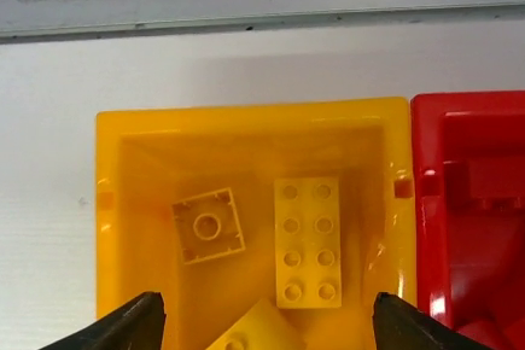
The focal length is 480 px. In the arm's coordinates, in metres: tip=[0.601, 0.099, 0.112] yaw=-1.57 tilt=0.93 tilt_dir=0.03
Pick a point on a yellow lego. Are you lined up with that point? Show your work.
Yellow lego: at (261, 348)
Spot straight below the gripper: (276, 292)
Gap right in the picture ~ -0.006 m
Gap up in the picture ~ -0.024 m
Picture right, in the arm's axes = (cos(yaw), sin(yaw)) = (cos(-1.57), sin(-1.57)) = (0.001, -1.000)
Picture up, in the arm's axes = (-sin(yaw), cos(yaw)) = (1.000, 0.001)
Move = gap right * picture right + gap up * picture up = -0.006 * (0.001, -1.000) + (-0.024) * (1.000, 0.001) = (-0.024, 0.006) m
Target = tip + move = (0.601, 0.099) + (-0.024, 0.006) = (0.577, 0.105) m
Distance to move = sqrt((-0.024)**2 + 0.006**2) = 0.025 m
Lined up (within 0.02 m)? 0.025 >= 0.02, so no
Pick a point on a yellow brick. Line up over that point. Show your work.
Yellow brick: at (210, 233)
Spot straight below the gripper: (276, 292)
Gap right in the picture ~ -0.032 m
Gap up in the picture ~ 0.029 m
Picture right, in the arm's axes = (cos(yaw), sin(yaw)) = (cos(-1.57), sin(-1.57)) = (0.001, -1.000)
Picture up, in the arm's axes = (-sin(yaw), cos(yaw)) = (1.000, 0.001)
Move = gap right * picture right + gap up * picture up = -0.032 * (0.001, -1.000) + 0.029 * (1.000, 0.001) = (0.029, 0.032) m
Target = tip + move = (0.601, 0.099) + (0.029, 0.032) = (0.630, 0.131) m
Distance to move = sqrt(0.029**2 + 0.032**2) = 0.043 m
Lined up before the move (within 0.02 m)? 0.043 >= 0.02, so no
